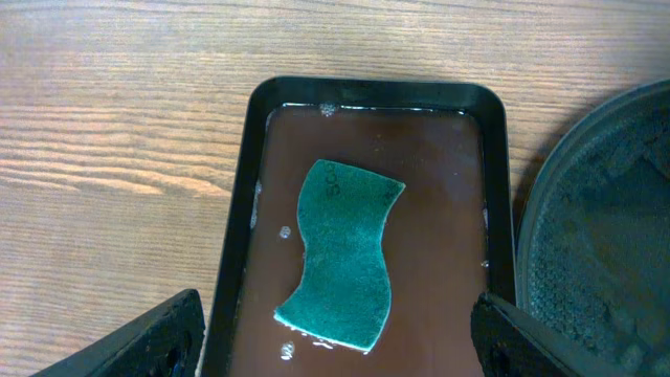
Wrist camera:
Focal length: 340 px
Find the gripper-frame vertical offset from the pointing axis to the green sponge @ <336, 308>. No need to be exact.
down: 9 cm

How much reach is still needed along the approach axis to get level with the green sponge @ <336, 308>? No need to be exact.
~9 cm

